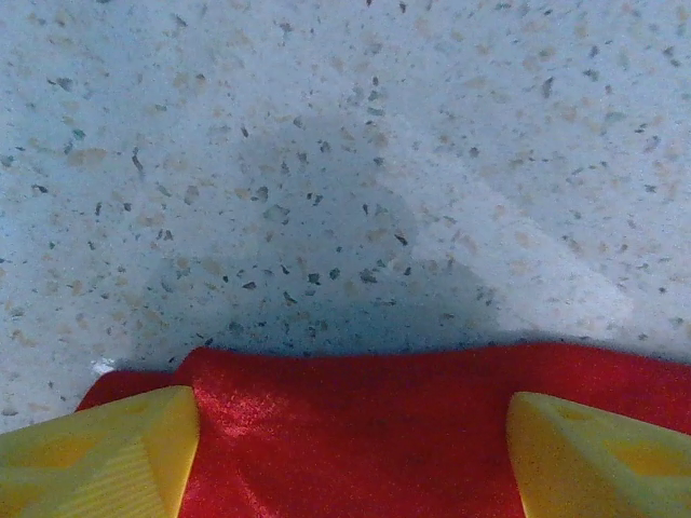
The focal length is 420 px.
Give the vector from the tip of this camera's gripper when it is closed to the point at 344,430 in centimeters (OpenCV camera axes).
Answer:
(-0.1, 0.6, 0.5)

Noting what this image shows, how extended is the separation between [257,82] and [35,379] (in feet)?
0.28

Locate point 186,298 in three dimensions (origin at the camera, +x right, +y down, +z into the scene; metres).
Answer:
(-0.036, 0.009, 0.095)

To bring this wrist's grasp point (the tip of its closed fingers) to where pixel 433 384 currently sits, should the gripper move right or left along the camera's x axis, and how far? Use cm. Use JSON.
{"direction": "right", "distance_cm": 1.9}

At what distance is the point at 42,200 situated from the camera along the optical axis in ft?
0.29

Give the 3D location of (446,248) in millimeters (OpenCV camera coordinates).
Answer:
(23, -2, 97)

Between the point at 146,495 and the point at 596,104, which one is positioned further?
the point at 596,104

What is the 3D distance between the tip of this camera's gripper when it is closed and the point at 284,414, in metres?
0.01

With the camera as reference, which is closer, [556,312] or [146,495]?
[146,495]

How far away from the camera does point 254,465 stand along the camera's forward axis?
0.324 feet

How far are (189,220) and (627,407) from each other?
0.11 metres

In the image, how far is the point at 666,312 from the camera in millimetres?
105

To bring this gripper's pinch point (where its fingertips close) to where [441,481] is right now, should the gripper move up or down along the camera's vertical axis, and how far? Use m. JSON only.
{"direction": "down", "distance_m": 0.020}

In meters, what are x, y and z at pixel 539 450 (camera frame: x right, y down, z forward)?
(0.036, 0.036, 0.078)

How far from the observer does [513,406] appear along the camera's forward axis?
0.294ft

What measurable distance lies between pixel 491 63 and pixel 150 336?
97mm

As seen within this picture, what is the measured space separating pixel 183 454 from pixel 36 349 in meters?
0.04

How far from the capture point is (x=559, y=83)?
9.2cm

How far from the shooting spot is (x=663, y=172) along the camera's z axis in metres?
0.10

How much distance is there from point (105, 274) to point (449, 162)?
80 millimetres

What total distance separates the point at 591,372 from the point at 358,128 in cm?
8.0

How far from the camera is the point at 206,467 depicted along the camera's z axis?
3.87 inches

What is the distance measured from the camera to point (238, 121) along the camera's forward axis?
0.289 ft

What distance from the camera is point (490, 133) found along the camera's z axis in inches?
3.65
